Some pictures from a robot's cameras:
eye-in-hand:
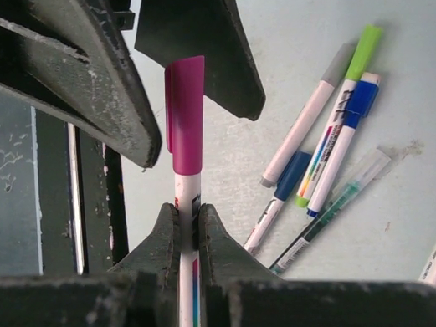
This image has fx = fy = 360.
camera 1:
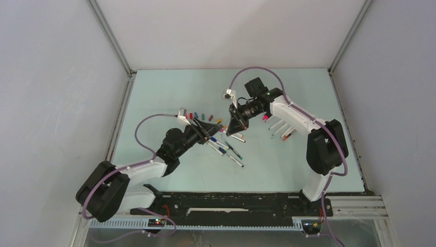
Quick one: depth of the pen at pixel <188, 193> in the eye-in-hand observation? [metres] 0.135 meters or so.
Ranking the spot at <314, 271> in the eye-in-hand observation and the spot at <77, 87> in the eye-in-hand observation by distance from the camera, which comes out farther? The spot at <314, 271> in the eye-in-hand observation is further.
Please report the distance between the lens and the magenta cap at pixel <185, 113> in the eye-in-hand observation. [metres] Roughly 0.124 meters from the viewpoint.
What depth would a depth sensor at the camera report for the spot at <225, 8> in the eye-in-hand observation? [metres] Its depth is about 0.145 meters.
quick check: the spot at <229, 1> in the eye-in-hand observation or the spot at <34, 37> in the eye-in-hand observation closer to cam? That's the spot at <34, 37> in the eye-in-hand observation.
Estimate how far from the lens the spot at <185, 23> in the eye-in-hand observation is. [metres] Estimated at 0.158 meters.
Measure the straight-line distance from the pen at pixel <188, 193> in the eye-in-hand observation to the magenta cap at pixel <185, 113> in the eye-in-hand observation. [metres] approx 0.031 meters
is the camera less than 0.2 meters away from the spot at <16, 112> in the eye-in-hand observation No.
